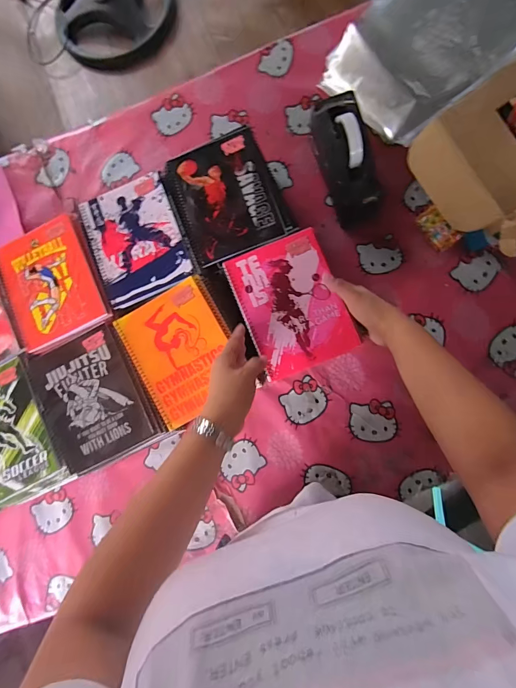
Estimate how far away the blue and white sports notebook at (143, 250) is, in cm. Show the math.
Edge pixels: (113, 188), (154, 296)
Physical size ≈ 19.4 cm
Size in pixels = √((154 − 113)² + (296 − 188)²) = 116 px
Focal length ≈ 350 px
Depth = focal length × physical size / size in pixels = 350 × 19.4 / 116 = 58.5 cm
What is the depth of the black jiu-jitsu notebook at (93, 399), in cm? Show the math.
Edge pixels: (63, 344), (118, 456)
Physical size ≈ 20.2 cm
Size in pixels = √((118 − 63)² + (456 − 344)²) = 125 px
Depth = focal length × physical size / size in pixels = 350 × 20.2 / 125 = 56.6 cm
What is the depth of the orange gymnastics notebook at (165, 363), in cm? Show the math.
Edge pixels: (134, 310), (193, 419)
Physical size ≈ 19.6 cm
Size in pixels = √((193 − 134)² + (419 − 310)²) = 124 px
Depth = focal length × physical size / size in pixels = 350 × 19.6 / 124 = 55.3 cm
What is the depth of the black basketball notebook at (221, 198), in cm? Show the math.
Edge pixels: (201, 145), (250, 250)
Physical size ≈ 19.2 cm
Size in pixels = √((250 − 201)² + (250 − 145)²) = 116 px
Depth = focal length × physical size / size in pixels = 350 × 19.2 / 116 = 57.9 cm
